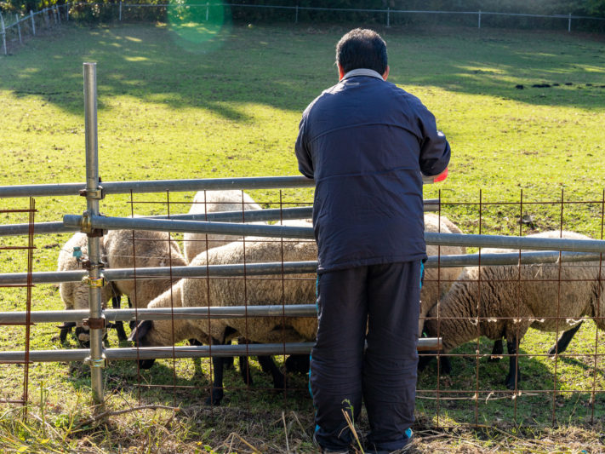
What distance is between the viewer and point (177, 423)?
13.2 ft

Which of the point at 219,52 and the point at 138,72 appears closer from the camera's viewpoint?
the point at 138,72

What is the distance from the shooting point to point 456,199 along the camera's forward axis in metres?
10.9

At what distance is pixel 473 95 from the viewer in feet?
63.7

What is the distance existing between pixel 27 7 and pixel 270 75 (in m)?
13.9

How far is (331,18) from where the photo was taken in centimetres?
3337

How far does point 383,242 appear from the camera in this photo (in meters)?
3.37

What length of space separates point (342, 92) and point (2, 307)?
211 inches

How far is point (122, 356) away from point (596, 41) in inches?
1254

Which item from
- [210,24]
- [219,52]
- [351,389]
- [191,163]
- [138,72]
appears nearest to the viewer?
[351,389]

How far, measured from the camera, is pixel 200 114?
1738cm

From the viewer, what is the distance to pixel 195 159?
13.4 m

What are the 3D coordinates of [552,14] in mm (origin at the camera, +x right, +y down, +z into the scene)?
(12748, -10842, 33942)

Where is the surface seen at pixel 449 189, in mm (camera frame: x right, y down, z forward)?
(2542, -647, 11476)

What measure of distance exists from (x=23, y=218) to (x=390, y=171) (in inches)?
325

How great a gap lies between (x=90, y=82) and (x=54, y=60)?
22.2m

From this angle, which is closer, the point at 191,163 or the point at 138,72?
the point at 191,163

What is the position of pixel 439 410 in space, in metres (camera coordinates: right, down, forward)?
(0.98, 1.31, 4.74)

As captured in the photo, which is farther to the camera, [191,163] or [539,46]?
[539,46]

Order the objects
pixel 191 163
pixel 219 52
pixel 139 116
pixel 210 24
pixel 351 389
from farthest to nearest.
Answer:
pixel 210 24
pixel 219 52
pixel 139 116
pixel 191 163
pixel 351 389

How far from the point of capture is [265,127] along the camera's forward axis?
16.2 metres

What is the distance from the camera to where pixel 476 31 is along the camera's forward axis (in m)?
32.5

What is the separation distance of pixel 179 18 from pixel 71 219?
30633mm
